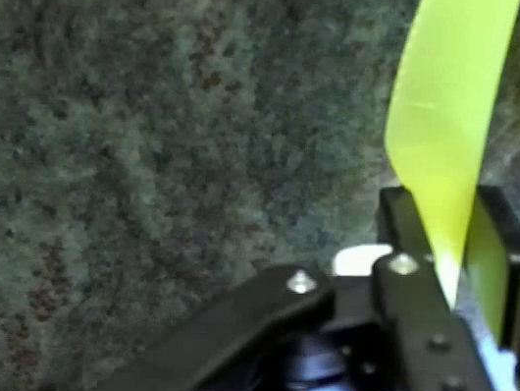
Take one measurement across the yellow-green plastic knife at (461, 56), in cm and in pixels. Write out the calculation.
Real span ≈ 2.1 cm
Opposite edges: (405, 42), (502, 66)
Span in the image = √((502 − 405)² + (66 − 42)²) = 100 px
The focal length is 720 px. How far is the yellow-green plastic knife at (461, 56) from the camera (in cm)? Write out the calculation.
Depth = focal length × real span ÷ span in the image = 720 × 2.1 ÷ 100 = 15.1 cm
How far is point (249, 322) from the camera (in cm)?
11.0
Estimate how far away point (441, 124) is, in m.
0.160
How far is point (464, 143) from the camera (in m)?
0.161
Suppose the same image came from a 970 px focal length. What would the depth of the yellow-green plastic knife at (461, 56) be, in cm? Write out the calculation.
Depth = focal length × real span ÷ span in the image = 970 × 2.1 ÷ 100 = 20.4 cm
